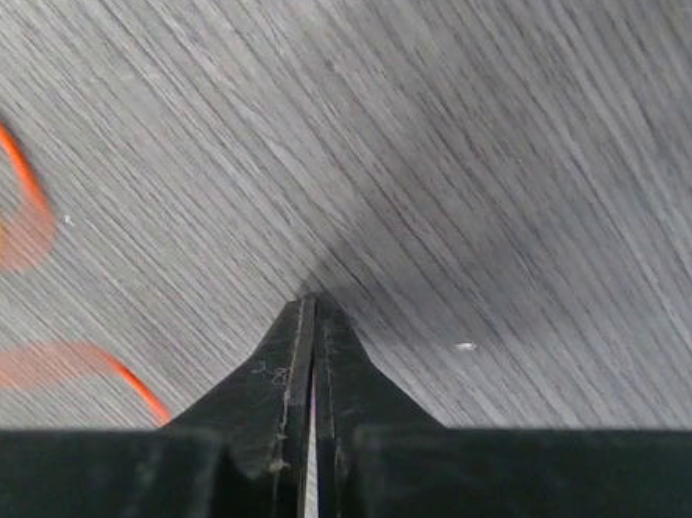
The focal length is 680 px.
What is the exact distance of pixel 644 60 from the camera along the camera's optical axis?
0.113 m

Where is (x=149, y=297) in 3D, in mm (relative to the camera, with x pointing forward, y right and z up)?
(156, -46, -9)

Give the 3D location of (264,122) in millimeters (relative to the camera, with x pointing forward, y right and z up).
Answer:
(128, -16, 26)

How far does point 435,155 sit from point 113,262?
7.7 cm

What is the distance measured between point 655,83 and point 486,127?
29mm

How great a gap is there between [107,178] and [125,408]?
2.70 inches

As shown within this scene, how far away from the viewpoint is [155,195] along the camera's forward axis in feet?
0.461

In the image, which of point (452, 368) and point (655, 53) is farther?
point (452, 368)

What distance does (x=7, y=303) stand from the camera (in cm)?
16.3

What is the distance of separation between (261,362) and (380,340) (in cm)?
5.1

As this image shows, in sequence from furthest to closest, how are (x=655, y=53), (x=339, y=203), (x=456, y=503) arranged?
(x=339, y=203) → (x=655, y=53) → (x=456, y=503)

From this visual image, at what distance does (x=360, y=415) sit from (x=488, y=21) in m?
0.069

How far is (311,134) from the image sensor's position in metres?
0.128

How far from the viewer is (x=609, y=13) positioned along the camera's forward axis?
10.9cm

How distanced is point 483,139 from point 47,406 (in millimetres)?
136

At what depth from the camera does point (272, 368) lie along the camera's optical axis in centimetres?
10.3

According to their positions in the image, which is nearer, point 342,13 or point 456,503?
point 456,503

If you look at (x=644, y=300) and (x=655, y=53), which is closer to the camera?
(x=655, y=53)

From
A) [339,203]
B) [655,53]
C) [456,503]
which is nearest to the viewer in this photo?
[456,503]

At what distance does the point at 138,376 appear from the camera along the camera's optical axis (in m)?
0.170

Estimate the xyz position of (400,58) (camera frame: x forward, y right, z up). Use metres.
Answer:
(0.118, 0.010, 0.035)

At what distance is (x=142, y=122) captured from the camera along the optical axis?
131 millimetres

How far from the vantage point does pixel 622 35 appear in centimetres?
11.1
